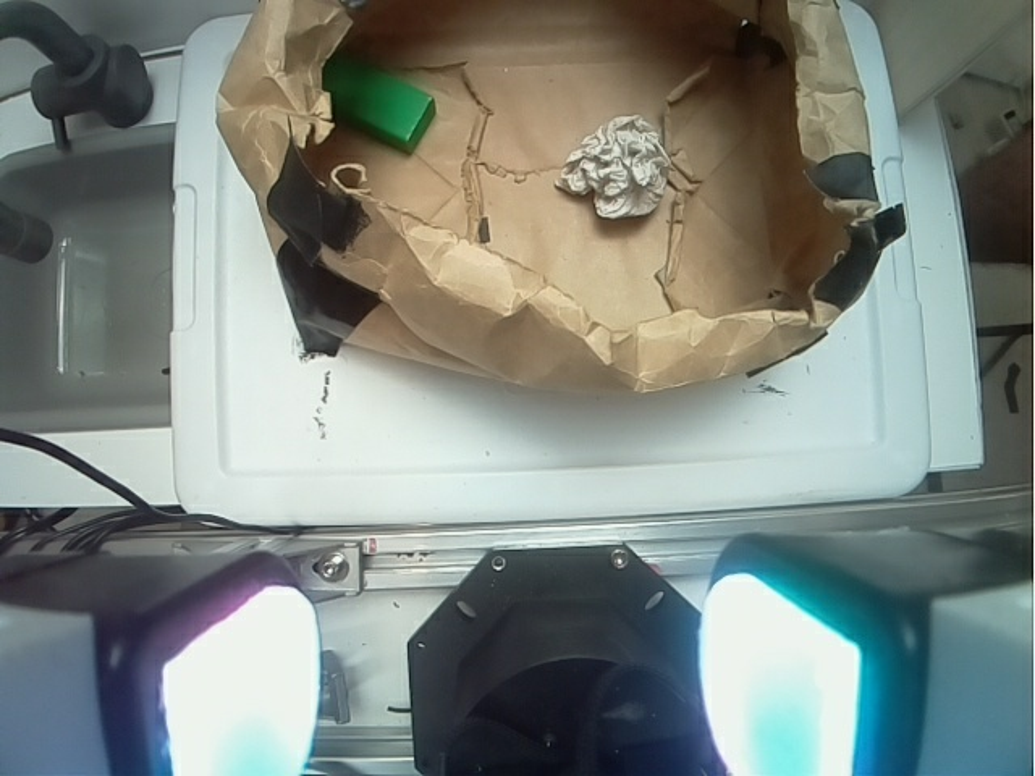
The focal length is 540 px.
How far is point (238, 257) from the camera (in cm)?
27.1
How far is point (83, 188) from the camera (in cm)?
28.6
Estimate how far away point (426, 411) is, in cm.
26.7
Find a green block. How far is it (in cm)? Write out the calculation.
Location: (380, 101)
Endpoints: (361, 132), (389, 70)
Apparent span = sqrt((389 - 361)^2 + (132 - 70)^2) = 68 px
Physical span ≈ 3.4 cm
Distance from the camera = focal length * physical span / apparent span = 540 * 3.4 / 68 = 27.0 cm
